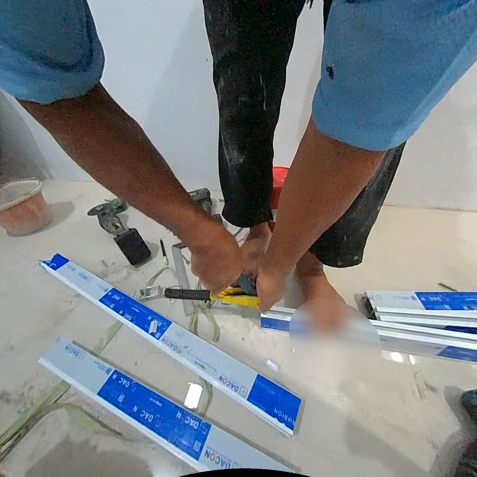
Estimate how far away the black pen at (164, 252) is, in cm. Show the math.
Opposite edges: (160, 239), (167, 265)
Real span parallel to the image plane ≈ 10.3 cm
Apparent span = √((167 - 160)² + (265 - 239)²) = 27 px
Focal length ≈ 210 px
Depth = focal length × real span / apparent span = 210 × 10.3 / 27 = 80.1 cm
